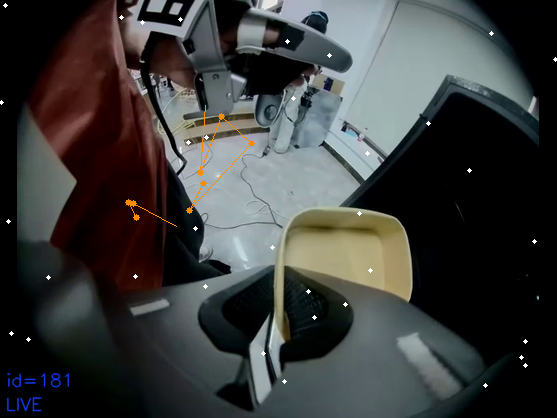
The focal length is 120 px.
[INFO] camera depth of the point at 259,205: 1.02m.
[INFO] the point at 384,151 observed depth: 1.21m.
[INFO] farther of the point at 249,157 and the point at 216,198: The point at 249,157.
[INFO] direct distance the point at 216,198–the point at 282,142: 0.99m.
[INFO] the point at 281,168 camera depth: 1.32m.
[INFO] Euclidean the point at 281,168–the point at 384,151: 1.36m.
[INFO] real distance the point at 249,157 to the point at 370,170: 1.48m.
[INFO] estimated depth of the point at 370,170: 1.30m.
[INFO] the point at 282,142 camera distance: 1.37m.
